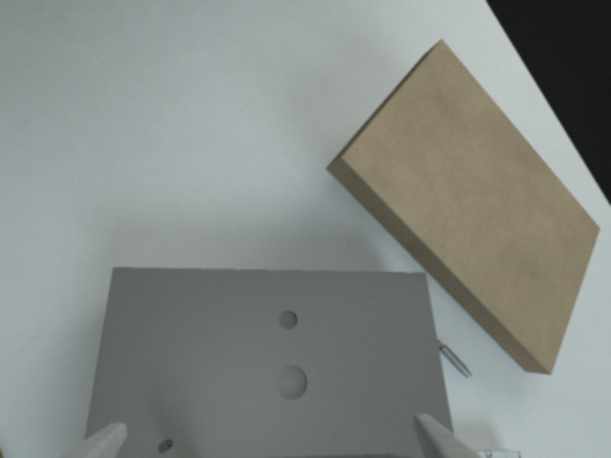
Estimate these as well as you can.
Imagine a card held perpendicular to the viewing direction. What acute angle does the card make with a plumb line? 63 deg.
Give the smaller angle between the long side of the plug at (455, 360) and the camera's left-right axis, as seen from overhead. 47 deg.
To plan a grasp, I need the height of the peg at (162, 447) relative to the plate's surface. 2 cm.
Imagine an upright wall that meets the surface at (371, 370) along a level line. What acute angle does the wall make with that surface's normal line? 0 deg.
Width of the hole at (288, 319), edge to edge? 1 cm.
